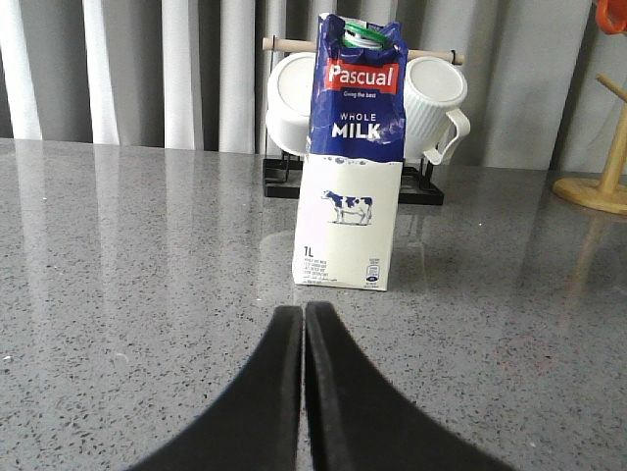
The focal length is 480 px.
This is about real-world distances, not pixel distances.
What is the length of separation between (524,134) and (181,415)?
73.2 cm

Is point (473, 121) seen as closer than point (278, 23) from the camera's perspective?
No

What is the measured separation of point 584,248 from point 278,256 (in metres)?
0.323

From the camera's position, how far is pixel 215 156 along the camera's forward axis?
0.725m

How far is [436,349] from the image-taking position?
31.5 cm

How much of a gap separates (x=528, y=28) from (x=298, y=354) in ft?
2.594

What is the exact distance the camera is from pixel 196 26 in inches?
27.32

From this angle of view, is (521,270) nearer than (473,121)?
Yes

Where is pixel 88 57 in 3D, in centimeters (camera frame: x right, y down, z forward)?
(-32.0, -22.2, 68.9)

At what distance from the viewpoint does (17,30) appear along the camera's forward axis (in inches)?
25.62

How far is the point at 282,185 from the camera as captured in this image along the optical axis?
0.571m

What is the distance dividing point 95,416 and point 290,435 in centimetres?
21.3

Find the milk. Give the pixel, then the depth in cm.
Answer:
[349, 167], 33.5 cm

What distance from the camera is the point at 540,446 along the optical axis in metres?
0.246

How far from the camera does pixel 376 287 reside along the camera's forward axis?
377 millimetres

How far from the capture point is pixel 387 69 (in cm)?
32.6

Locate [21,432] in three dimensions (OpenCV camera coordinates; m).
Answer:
(-0.139, 0.103, 0.229)

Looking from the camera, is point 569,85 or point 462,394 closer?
point 462,394
